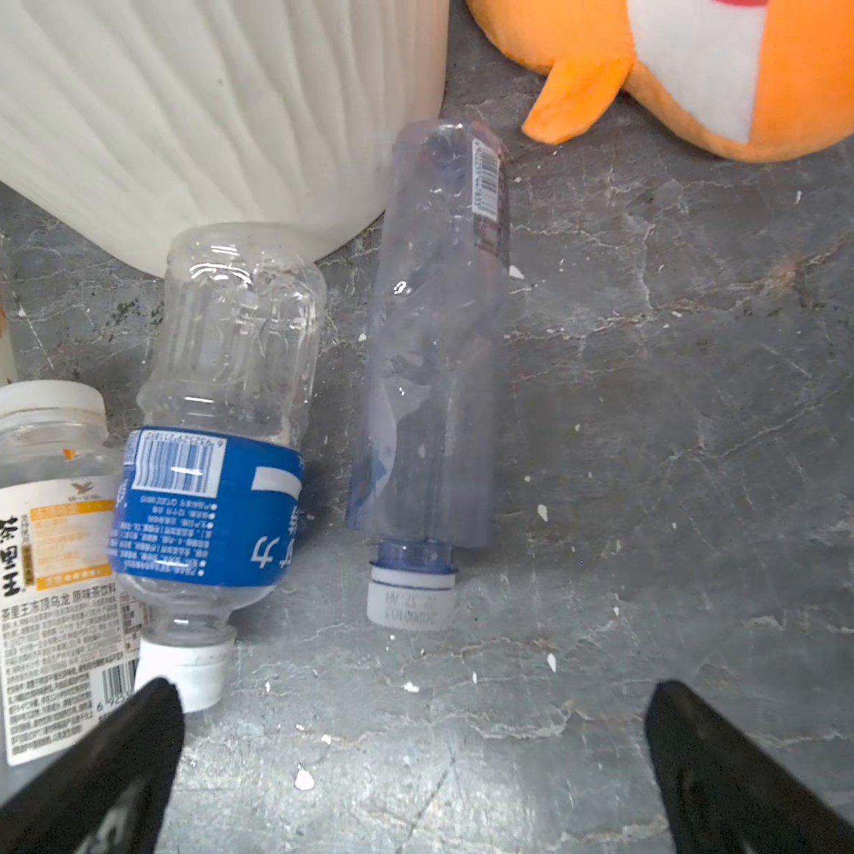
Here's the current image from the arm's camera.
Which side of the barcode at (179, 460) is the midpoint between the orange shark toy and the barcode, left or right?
Right
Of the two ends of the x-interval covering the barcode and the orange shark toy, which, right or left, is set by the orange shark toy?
Right
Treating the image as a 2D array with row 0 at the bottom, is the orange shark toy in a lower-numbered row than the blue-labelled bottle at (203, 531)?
No
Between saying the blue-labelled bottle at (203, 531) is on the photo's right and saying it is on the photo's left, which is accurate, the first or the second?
The second
